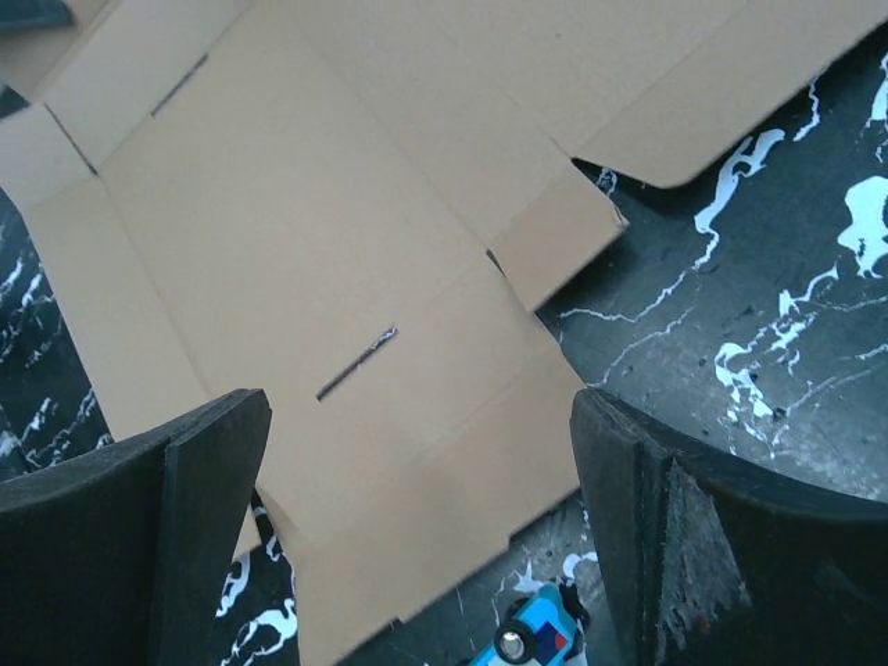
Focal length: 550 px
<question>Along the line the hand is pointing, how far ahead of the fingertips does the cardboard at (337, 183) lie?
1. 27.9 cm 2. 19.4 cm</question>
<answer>2</answer>
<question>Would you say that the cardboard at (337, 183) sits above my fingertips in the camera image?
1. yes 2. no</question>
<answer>1</answer>
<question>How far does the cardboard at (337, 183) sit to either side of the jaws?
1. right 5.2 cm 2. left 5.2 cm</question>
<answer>2</answer>
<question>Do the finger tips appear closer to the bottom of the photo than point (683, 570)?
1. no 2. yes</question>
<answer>1</answer>
